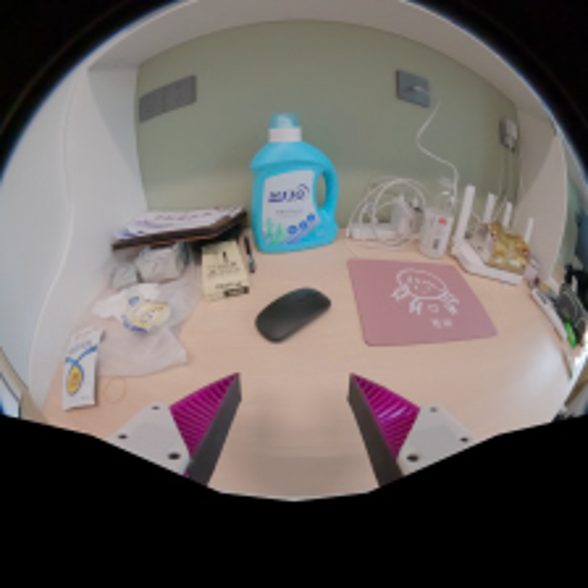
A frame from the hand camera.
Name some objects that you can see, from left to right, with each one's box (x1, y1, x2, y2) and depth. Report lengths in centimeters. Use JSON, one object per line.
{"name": "clear plastic bag", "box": [84, 262, 202, 378], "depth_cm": 25.1}
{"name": "paper stack", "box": [116, 207, 242, 239], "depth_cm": 45.6}
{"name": "beige small box", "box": [202, 242, 249, 302], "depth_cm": 35.9}
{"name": "blue detergent bottle", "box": [249, 113, 339, 252], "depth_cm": 40.8}
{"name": "black computer mouse", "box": [255, 289, 331, 341], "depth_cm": 29.8}
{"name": "pink mouse pad", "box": [349, 260, 496, 346], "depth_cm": 33.9}
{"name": "white power strip", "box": [349, 223, 396, 242], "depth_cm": 49.8}
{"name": "white plastic bottle", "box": [420, 192, 457, 257], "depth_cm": 39.4}
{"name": "white wifi router", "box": [452, 186, 533, 286], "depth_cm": 42.1}

